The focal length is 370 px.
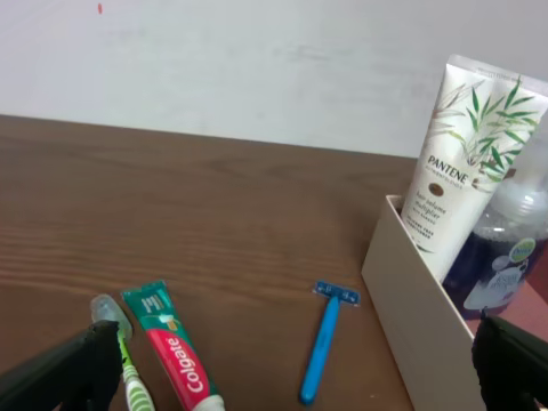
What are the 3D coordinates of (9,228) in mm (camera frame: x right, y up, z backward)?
(-251, -22, -361)

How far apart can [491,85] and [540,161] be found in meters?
0.08

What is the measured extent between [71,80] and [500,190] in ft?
1.87

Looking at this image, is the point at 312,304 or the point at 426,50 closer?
the point at 312,304

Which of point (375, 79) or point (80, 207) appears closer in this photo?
point (80, 207)

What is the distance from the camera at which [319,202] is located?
0.47 metres

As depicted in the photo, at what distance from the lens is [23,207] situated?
15.42 inches

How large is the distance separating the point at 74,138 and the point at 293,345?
1.439 ft

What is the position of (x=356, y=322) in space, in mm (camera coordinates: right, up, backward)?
(71, -100, -313)

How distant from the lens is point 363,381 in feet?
0.87

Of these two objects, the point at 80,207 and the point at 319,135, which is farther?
the point at 319,135

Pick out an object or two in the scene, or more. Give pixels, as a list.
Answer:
- toothbrush (128, 364)

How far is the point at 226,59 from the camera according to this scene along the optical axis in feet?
1.77

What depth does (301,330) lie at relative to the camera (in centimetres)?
30.0

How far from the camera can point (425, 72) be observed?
1.825ft

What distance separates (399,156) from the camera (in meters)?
0.63

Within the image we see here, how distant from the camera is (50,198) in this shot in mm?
411

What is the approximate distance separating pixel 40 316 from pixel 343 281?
0.25 m
